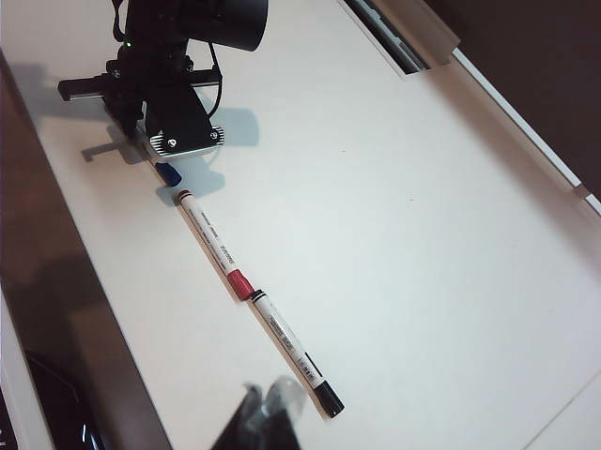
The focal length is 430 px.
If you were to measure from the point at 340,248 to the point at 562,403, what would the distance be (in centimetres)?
31.6

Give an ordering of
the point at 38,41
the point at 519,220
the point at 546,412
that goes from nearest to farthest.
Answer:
the point at 546,412 → the point at 38,41 → the point at 519,220

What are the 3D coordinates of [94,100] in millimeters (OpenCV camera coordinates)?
(-262, -153, 532)

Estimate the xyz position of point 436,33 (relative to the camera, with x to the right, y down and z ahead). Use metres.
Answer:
(0.233, -0.342, 0.769)

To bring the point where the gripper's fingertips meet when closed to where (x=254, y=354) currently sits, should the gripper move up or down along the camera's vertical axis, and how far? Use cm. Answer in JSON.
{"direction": "down", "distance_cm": 9.5}

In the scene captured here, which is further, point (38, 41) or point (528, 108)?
point (528, 108)

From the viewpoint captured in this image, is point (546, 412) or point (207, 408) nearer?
point (207, 408)

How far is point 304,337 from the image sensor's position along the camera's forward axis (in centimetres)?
45.4

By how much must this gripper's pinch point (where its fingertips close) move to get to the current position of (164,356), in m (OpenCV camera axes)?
(-0.124, 0.089, 0.310)

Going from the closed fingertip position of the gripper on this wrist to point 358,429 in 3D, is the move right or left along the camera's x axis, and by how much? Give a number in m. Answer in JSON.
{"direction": "right", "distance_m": 0.060}

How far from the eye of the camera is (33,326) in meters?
1.100

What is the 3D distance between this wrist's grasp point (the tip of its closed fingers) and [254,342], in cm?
35.3

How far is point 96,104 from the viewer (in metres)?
0.530

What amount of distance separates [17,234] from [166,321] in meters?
1.019

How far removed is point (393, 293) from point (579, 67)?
441 mm

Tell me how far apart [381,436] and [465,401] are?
0.109 metres

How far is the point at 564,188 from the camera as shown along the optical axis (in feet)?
2.309

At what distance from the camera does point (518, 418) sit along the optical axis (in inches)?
18.73

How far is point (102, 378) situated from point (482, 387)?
949mm

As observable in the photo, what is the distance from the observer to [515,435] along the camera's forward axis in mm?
464

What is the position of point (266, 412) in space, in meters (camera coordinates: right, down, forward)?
(-0.008, 0.037, 0.084)

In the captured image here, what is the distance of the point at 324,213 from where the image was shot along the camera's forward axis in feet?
1.784

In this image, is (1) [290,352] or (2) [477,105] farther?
(2) [477,105]

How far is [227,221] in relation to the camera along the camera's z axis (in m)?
0.498

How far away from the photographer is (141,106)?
0.441 meters

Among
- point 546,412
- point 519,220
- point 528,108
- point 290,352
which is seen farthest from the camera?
point 528,108

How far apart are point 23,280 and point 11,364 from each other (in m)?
0.932
